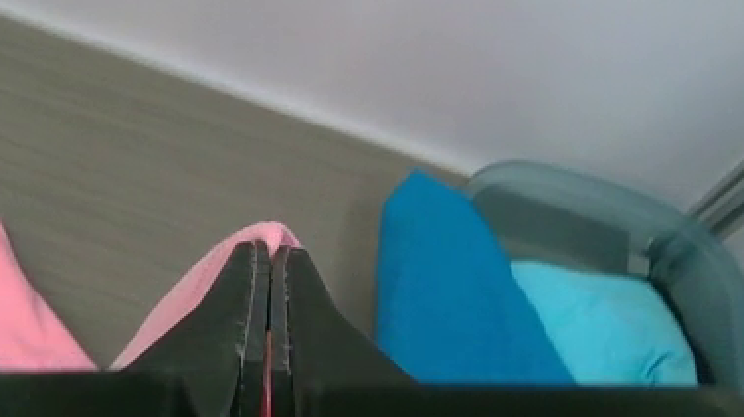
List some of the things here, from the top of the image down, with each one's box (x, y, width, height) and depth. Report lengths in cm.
- blue cloth: [376, 172, 196, 213], 51.5 cm
- blue cloth: [512, 261, 185, 126], 59.4 cm

